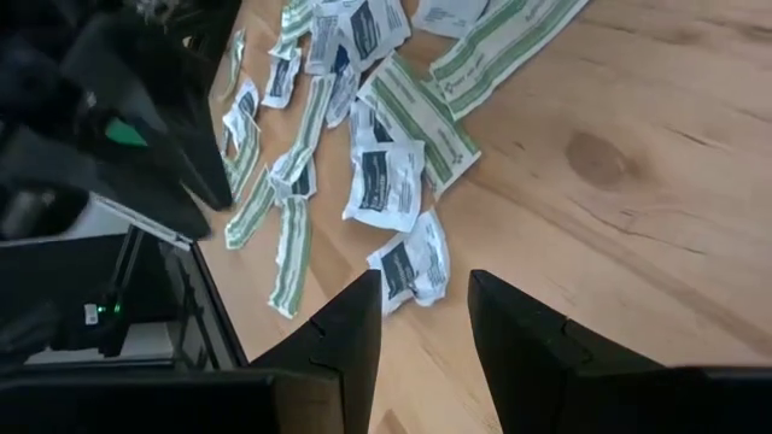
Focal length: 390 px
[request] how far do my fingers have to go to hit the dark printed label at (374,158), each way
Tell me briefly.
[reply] 22 millimetres left, 7 millimetres up and 133 millimetres forward, gripper frame.
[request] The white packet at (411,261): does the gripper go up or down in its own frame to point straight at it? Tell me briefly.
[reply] Move down.
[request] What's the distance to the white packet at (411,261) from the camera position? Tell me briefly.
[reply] That's 203 millimetres.
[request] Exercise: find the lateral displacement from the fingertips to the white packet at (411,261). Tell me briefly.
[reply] For the white packet at (411,261): 1 millimetre left.
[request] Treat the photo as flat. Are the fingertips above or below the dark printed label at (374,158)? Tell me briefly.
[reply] The fingertips appear below the dark printed label at (374,158) in the photo.
